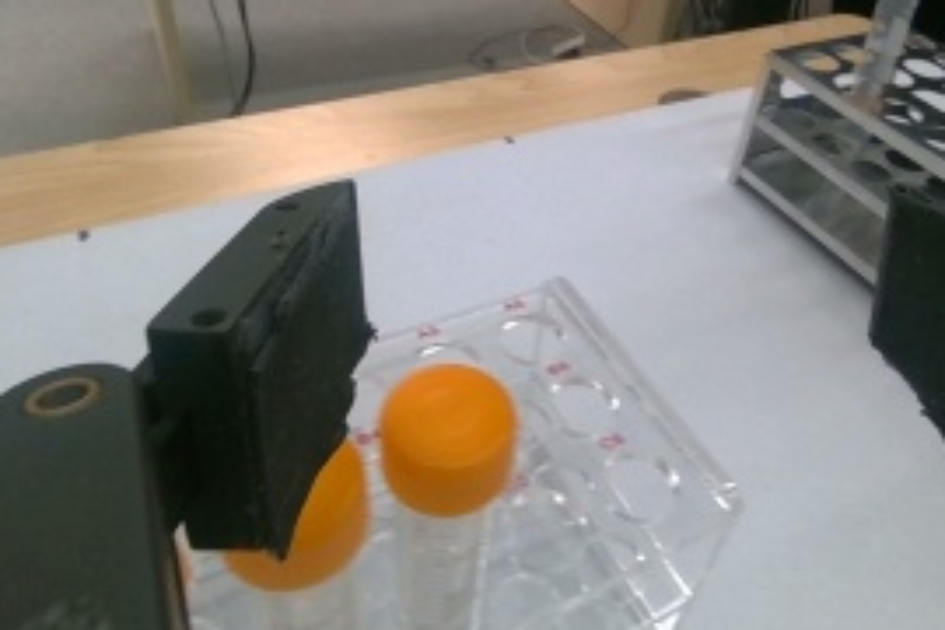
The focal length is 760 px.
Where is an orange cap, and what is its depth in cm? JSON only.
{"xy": [446, 421], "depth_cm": 11.2}
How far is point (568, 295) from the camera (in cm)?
20.8
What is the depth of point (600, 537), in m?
0.157
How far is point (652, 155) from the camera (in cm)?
40.3
